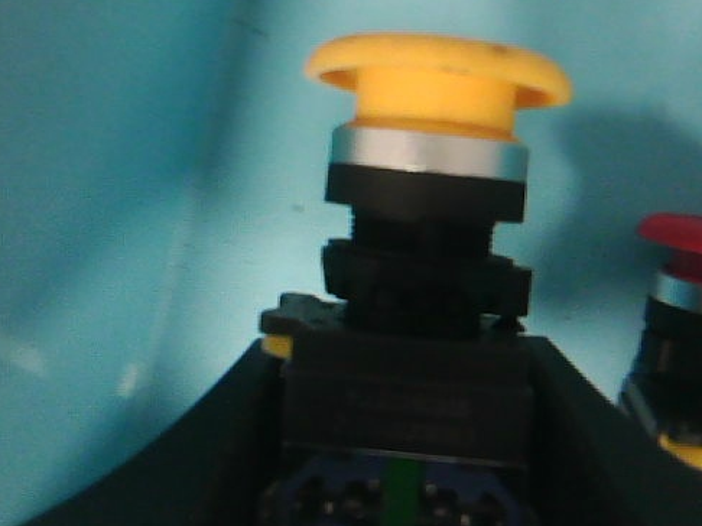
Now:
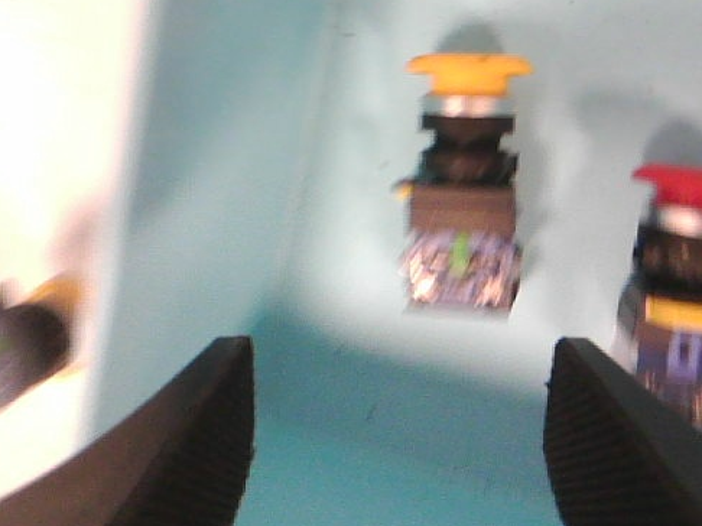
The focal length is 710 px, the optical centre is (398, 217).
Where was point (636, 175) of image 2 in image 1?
[645, 233]
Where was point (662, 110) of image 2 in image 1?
[678, 137]
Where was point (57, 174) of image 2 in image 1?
out of view
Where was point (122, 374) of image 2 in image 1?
out of view
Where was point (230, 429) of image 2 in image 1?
on the gripper
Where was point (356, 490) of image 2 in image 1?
out of view
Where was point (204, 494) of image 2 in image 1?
on the gripper
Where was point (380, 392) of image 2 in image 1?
hidden
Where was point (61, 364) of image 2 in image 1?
out of view
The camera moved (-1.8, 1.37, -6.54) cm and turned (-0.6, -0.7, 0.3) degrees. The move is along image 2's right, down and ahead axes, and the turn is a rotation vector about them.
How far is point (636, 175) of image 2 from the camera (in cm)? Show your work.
Same point in image 1: (645, 233)
Lens distortion: small
With the camera's turn undone = (645, 233) rotated by (0.6, 0.7, -0.3) degrees = (655, 224)
Shift in y = 224 - 175 = 49 px
Pixels from centre = 224 - 217 = 7 px
Depth = (focal length * move down - pixels from centre * move ahead) / shift = (710 * 1.37 - 7 * (-6.54)) / 49 = (972.7 - (-45.78)) / 49 = 1018.48 / 49 = 20.8 cm
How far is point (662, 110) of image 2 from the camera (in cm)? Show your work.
Same point in image 1: (678, 137)
Lens distortion: small
With the camera's turn undone = (678, 137) rotated by (0.6, 0.7, -0.3) degrees = (688, 128)
Shift in x = 688 - 662 = 26 px
Pixels from centre = 688 - 398 = 290 px
Depth = (focal length * move right - pixels from centre * move ahead) / shift = (710 * (-1.8) - 290 * (-6.54)) / 26 = (-1278 - (-1896.6)) / 26 = 618.6 / 26 = 23.8 cm
